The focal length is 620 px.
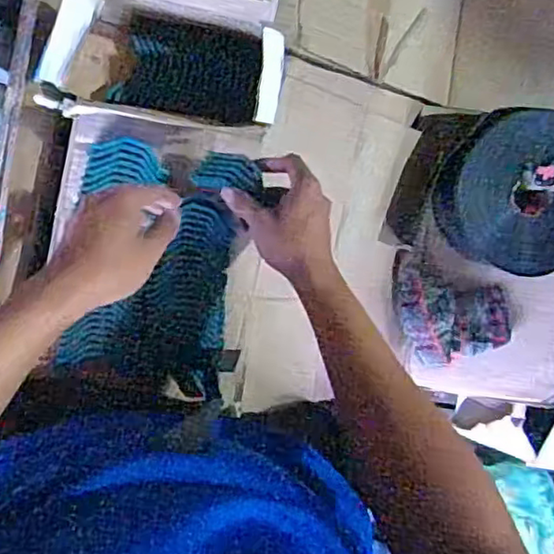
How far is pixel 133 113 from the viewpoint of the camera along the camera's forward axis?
532 millimetres

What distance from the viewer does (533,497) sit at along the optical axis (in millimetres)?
1319

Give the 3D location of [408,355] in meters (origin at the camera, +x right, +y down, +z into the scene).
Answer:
(0.185, 0.108, 0.893)

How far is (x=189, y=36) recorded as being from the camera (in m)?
0.572

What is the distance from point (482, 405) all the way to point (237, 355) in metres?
0.661

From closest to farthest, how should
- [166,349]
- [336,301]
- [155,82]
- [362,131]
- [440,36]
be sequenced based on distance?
[336,301] < [155,82] < [166,349] < [362,131] < [440,36]

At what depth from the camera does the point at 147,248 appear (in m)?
0.490

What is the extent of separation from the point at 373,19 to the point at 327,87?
123 millimetres

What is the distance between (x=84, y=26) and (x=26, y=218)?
0.242m

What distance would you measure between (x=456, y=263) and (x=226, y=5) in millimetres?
512

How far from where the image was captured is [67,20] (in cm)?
48.3

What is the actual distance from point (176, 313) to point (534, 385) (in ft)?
1.930

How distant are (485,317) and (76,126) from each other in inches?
24.54

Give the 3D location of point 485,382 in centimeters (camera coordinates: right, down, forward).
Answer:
(30.8, 15.3, 93.7)

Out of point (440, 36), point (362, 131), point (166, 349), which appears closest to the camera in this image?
point (166, 349)

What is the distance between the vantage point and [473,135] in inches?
32.34

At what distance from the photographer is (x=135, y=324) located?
640mm

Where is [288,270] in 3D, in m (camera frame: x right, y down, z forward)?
(0.010, -0.006, 0.533)

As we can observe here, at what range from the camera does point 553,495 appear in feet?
4.285

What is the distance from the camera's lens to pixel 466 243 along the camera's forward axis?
85.9 centimetres

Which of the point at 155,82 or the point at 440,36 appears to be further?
the point at 440,36

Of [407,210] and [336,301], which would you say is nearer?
[336,301]

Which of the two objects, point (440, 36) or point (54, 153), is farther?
point (440, 36)
